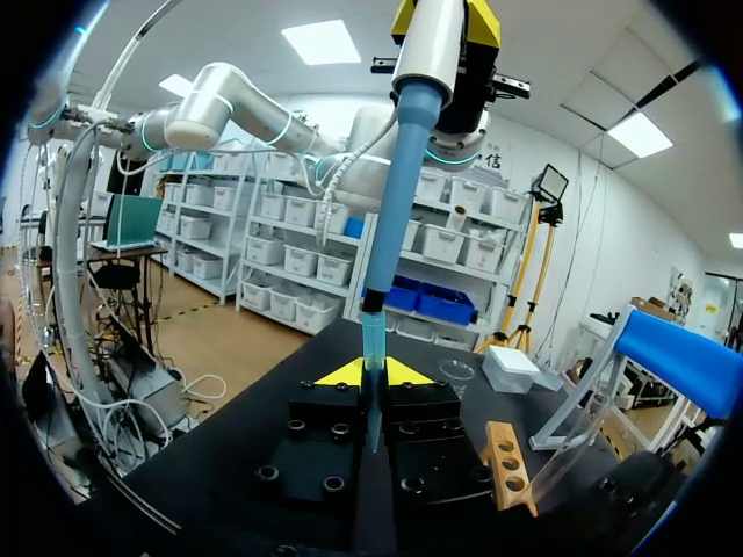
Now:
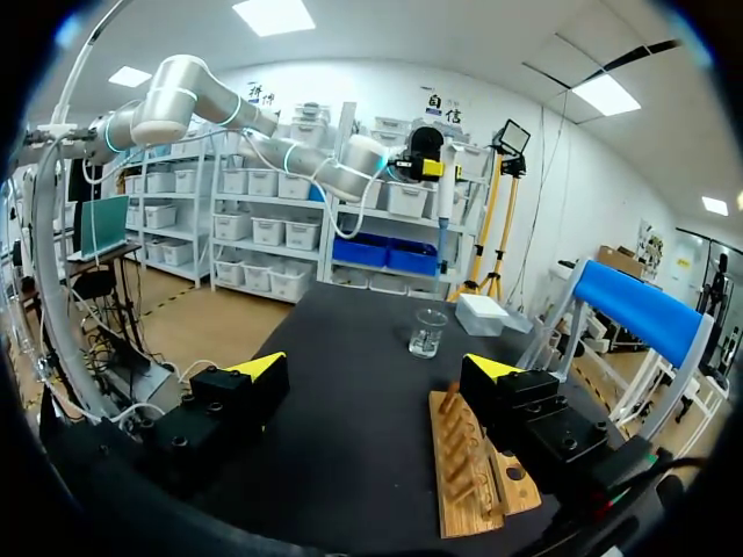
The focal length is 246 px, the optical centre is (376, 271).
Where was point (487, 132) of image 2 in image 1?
[526, 178]
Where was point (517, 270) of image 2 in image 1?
[547, 323]
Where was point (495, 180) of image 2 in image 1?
[532, 228]
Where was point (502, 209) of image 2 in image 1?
[537, 259]
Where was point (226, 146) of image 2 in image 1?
[268, 171]
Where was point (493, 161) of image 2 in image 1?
[531, 209]
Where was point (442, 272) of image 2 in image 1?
[472, 321]
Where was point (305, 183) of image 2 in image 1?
[343, 218]
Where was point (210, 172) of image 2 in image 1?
[249, 193]
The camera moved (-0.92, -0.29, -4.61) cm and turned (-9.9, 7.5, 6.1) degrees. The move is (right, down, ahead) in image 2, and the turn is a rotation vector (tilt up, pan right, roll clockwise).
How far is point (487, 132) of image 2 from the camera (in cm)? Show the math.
In image 1: (526, 178)
Lens distortion: too large to triangulate
Depth by eye ≈ 202.5 cm
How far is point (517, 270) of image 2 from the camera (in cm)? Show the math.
In image 1: (547, 323)
Lens distortion: too large to triangulate
Depth by eye ≈ 237.9 cm
